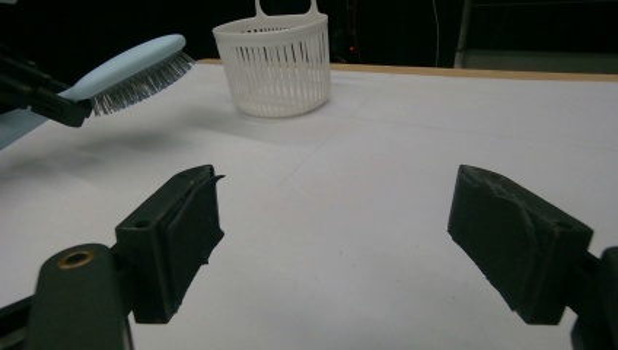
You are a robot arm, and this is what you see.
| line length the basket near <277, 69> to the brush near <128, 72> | 139 mm. |
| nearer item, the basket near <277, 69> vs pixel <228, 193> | Pixel <228, 193>. |
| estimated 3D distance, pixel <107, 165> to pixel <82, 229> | 104 mm. |
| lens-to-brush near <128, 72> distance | 289 mm. |
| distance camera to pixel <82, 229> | 238 mm. |
